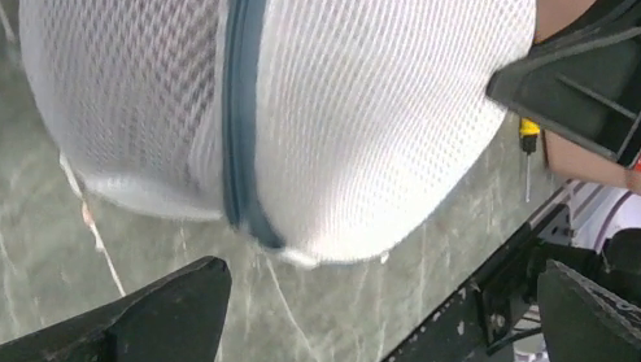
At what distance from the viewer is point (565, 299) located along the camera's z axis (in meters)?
0.115

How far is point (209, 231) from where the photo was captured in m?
0.299

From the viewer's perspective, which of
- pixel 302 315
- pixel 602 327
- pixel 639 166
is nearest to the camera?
pixel 602 327

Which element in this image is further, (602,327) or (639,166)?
(639,166)

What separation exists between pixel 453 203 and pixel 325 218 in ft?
0.942

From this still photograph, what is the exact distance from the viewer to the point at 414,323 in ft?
1.403

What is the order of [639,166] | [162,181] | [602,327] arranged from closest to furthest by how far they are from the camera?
[602,327] → [162,181] → [639,166]

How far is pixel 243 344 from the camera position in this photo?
318 mm

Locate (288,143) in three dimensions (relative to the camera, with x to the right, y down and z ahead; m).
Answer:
(-0.009, -0.011, 0.170)

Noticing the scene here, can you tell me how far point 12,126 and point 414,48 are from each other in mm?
158

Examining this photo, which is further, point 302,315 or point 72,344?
point 302,315

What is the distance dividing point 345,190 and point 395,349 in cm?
25.9

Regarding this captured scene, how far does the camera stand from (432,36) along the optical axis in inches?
7.95

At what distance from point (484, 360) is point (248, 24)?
17.50 inches

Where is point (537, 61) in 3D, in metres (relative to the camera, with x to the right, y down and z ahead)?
(0.096, -0.053, 0.239)

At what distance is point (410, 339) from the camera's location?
42.5 centimetres

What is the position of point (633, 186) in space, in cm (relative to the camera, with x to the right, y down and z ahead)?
(29.8, 0.4, 49.5)

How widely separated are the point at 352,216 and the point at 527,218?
406mm

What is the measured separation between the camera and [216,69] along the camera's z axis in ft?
0.508

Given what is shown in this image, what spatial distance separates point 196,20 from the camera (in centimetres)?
15.5

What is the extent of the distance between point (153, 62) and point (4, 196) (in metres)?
0.111

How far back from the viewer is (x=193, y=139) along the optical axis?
16.6 centimetres

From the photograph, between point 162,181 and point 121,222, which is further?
point 121,222
